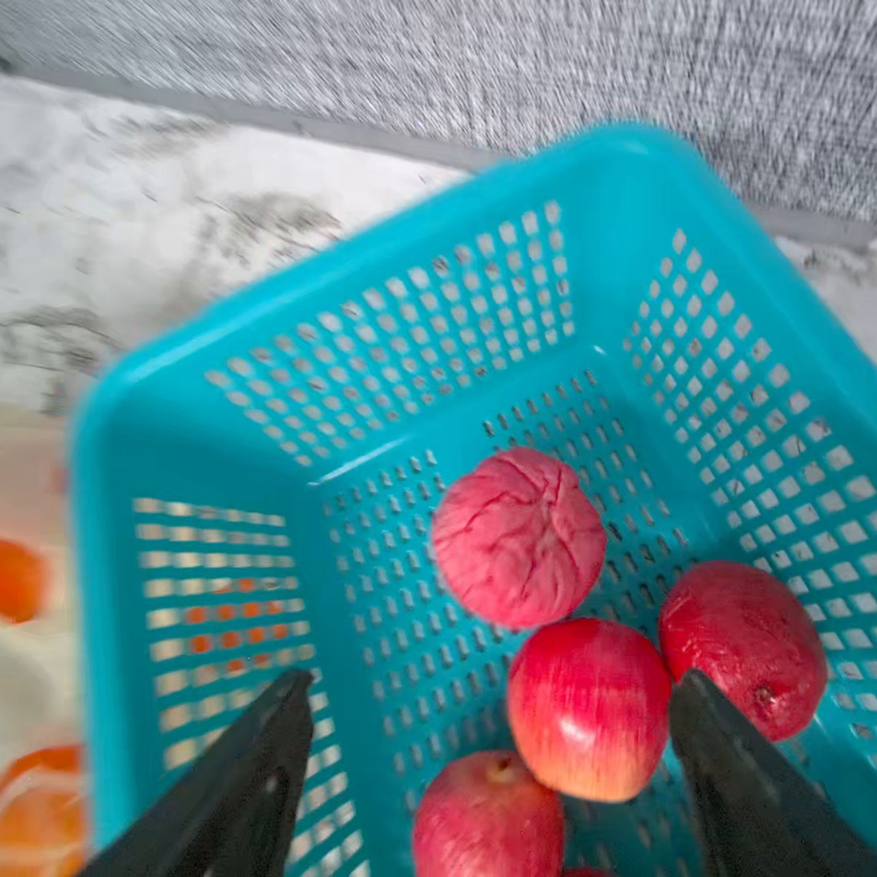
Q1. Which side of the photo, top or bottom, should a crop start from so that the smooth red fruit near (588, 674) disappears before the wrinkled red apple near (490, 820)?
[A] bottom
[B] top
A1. [B] top

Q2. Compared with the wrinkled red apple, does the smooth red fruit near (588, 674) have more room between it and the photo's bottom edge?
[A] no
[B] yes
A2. [B] yes

